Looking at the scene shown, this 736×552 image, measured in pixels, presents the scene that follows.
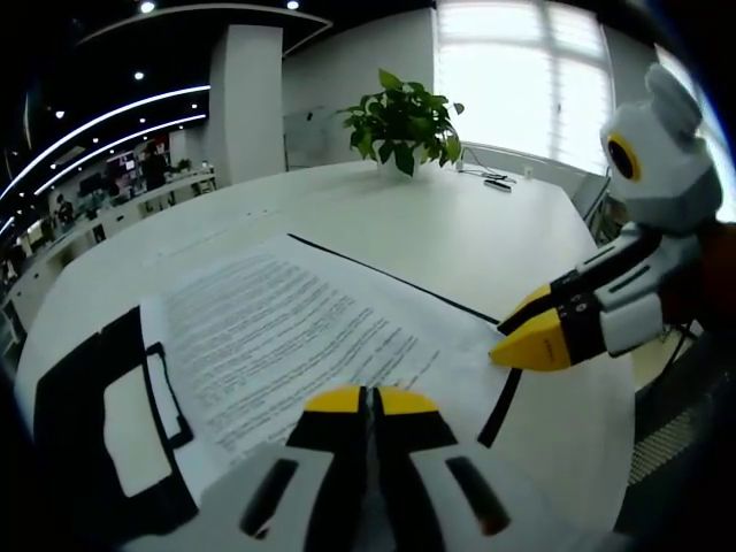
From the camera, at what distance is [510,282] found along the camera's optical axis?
0.222m

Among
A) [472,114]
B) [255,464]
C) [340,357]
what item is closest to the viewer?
[255,464]

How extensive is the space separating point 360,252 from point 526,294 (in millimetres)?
186

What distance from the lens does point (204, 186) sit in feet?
11.468

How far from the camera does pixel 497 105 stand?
1.529m

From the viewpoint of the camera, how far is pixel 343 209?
0.423 metres

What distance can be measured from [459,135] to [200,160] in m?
6.357

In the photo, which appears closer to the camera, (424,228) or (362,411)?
(362,411)

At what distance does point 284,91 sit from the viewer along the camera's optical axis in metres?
2.776

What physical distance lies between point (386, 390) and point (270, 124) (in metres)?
2.999

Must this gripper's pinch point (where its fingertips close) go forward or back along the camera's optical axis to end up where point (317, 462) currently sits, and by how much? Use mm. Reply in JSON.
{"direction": "back", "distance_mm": 66}

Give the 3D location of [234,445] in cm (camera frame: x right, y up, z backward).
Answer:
(-6.6, -8.2, -8.1)

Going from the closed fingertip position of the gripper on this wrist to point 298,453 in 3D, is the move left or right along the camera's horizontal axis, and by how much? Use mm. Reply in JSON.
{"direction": "left", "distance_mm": 24}

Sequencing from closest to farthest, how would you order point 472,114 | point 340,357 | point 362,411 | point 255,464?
point 255,464, point 362,411, point 340,357, point 472,114

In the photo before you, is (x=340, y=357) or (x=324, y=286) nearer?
(x=340, y=357)

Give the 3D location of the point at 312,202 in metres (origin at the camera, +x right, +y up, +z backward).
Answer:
(-0.122, 0.151, -0.477)

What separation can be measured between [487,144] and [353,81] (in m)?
1.715

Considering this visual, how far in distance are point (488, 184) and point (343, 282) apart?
0.761m

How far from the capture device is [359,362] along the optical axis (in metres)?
0.132

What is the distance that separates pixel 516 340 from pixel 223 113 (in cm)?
287.4

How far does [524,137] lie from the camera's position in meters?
1.528

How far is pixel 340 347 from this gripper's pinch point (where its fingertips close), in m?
0.037

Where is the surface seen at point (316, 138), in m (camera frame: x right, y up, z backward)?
(-0.702, 1.779, -2.729)

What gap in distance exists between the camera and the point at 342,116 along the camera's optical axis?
240.9 centimetres

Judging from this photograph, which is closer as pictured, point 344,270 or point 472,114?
point 344,270

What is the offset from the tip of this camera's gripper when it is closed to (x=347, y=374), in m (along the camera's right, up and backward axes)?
(-0.016, 0.004, -0.010)

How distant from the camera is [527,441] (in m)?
0.089
